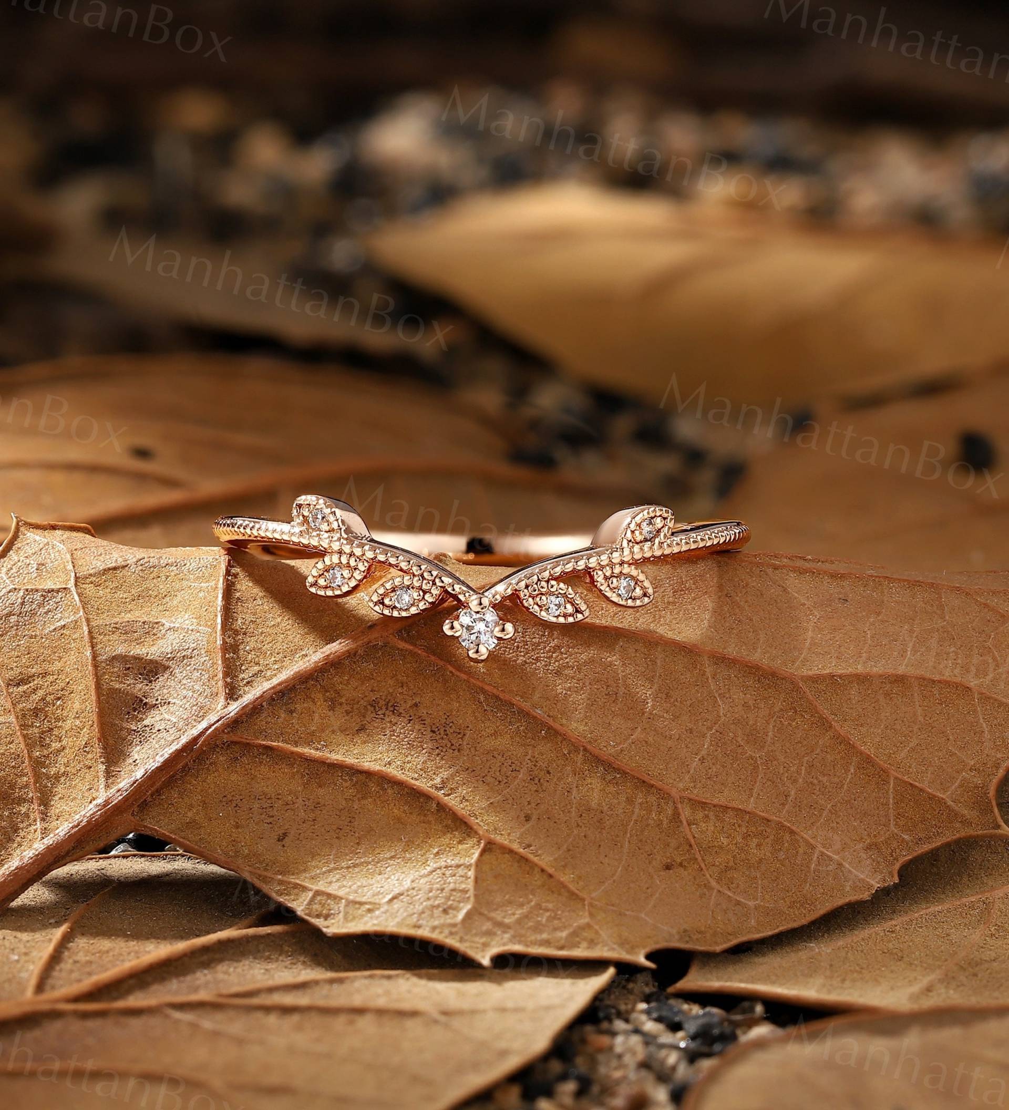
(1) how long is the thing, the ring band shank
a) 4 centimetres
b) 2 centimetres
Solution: b
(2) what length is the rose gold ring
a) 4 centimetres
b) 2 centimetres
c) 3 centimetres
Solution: b
